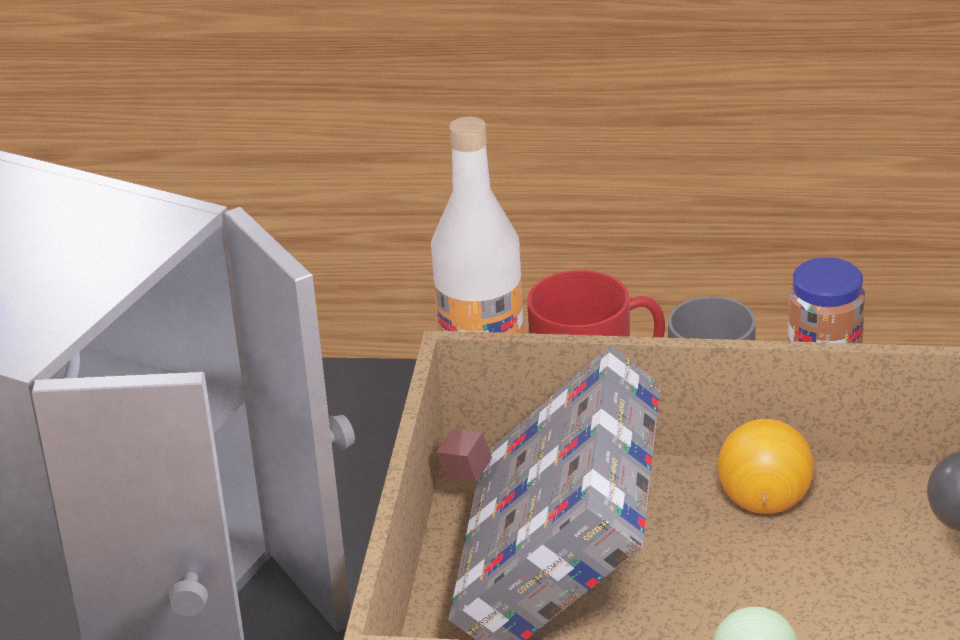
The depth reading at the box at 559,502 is 1.75 m.
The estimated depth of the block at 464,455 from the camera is 1.90 m.
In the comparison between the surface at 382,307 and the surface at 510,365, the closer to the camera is the surface at 510,365.
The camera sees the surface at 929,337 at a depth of 3.41 m.
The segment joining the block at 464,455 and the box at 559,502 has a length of 0.17 m.
